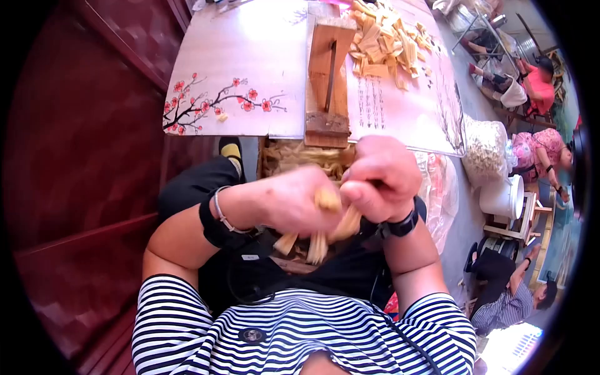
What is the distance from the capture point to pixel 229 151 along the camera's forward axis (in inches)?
26.09

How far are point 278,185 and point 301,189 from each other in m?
0.022

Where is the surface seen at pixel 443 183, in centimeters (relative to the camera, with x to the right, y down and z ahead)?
(50.7, 3.3, 50.7)

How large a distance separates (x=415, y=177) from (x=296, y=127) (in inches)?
6.87

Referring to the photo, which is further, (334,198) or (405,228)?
(405,228)

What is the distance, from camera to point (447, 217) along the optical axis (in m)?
0.518

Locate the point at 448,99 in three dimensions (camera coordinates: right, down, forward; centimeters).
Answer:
(34.6, -16.7, 30.2)

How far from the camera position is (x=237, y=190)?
7.74 inches

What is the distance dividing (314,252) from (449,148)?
0.347m

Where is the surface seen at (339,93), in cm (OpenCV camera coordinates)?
(6.4, -11.5, 25.0)

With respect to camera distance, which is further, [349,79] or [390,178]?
[349,79]

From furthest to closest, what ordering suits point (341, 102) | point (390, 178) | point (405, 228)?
point (341, 102)
point (405, 228)
point (390, 178)

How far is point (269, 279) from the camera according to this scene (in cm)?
37.0

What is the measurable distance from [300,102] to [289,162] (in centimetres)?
26.4

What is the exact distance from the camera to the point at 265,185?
0.187 meters

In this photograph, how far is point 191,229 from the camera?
0.738ft

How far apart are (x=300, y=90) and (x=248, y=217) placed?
195 mm

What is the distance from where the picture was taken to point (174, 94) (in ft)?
0.827

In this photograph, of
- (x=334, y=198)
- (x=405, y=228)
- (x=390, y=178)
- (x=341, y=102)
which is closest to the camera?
(x=390, y=178)

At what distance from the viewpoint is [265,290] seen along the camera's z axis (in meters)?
0.342

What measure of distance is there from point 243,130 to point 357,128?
168 millimetres

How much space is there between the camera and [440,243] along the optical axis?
0.526 metres

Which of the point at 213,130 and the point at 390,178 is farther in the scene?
the point at 213,130
